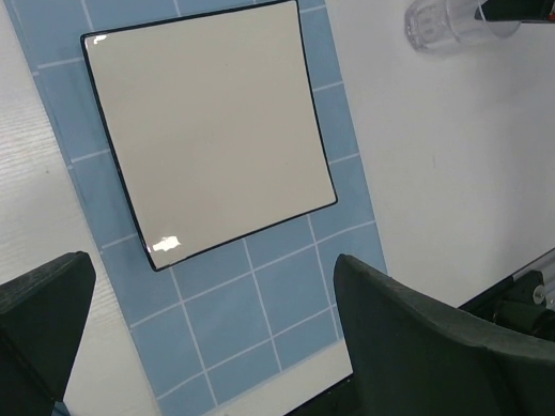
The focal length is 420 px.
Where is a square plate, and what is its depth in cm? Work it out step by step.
Position in the image: (204, 97)
Edge pixels: (188, 17), (233, 239)
Span in the image = √((233 - 188)² + (239 - 17)²) = 227 px
Actual span ≈ 21.3 cm
Distance = focal length × actual span / span in the image = 420 × 21.3 / 227 = 39.4 cm
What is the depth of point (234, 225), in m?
0.420
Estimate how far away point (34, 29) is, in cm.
34.6
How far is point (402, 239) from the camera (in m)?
0.526
